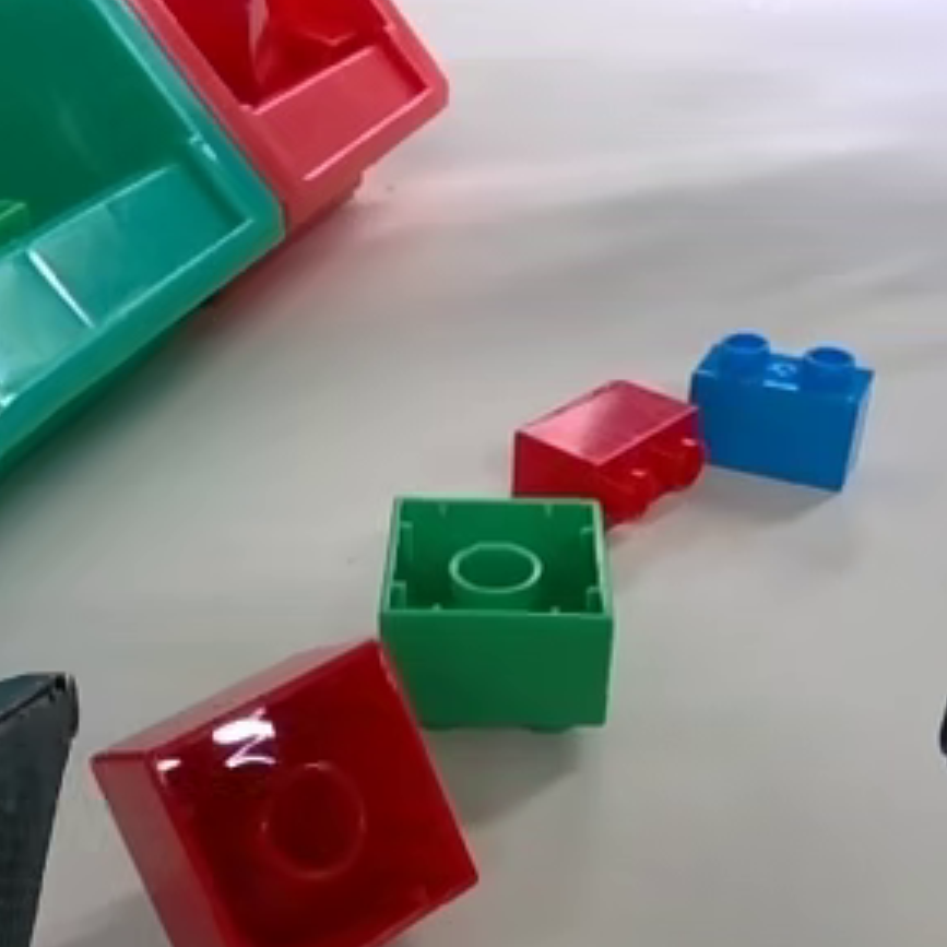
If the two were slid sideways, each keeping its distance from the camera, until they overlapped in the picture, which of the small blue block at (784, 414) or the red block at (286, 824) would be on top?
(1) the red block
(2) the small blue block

1

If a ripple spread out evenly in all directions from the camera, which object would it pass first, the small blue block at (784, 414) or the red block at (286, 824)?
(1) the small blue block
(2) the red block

2

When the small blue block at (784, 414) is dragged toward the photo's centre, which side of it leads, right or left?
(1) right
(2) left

2

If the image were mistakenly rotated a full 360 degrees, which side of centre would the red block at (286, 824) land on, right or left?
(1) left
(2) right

1

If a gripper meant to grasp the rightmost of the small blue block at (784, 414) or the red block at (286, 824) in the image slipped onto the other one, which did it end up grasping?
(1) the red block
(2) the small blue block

1

